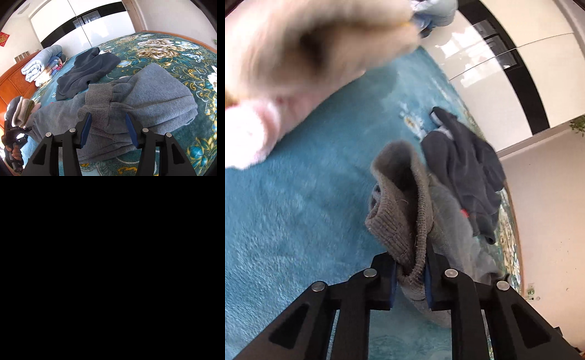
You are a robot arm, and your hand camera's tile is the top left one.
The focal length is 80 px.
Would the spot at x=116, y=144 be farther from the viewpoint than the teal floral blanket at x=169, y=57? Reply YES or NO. NO
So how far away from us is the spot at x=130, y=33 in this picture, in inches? 55.7 in
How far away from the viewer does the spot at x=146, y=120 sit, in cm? 10.5 cm
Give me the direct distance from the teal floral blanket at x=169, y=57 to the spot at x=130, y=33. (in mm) 1638 mm
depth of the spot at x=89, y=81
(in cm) 32.2 cm
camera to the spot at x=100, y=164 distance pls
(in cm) 11.4 cm
